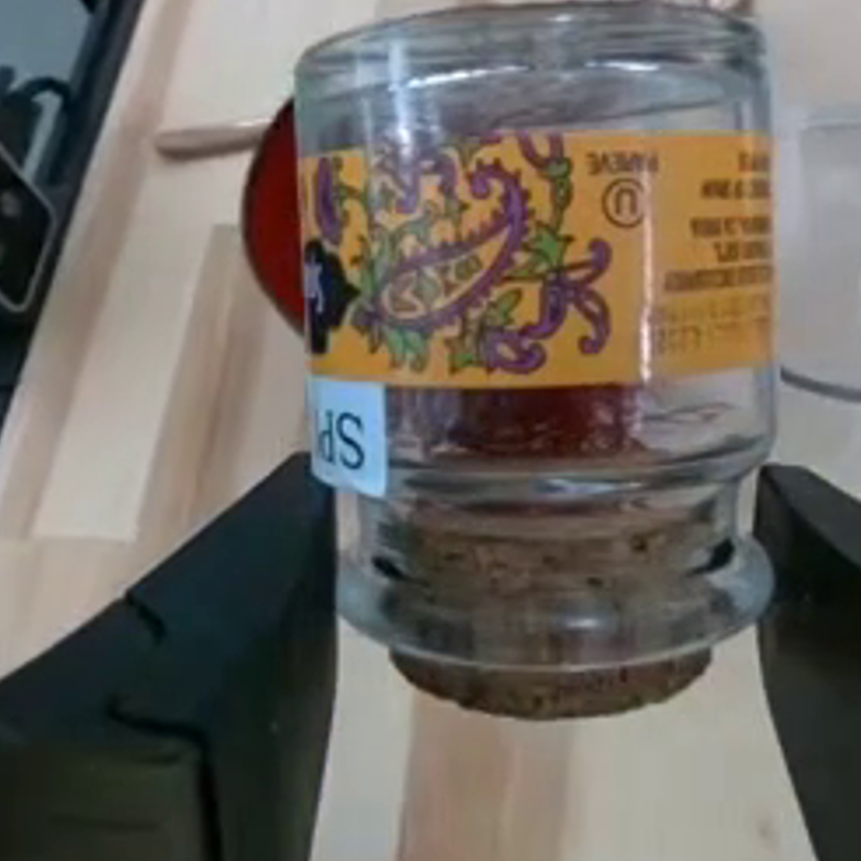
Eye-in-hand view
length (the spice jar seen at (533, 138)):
52 mm
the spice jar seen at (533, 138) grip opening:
37 mm
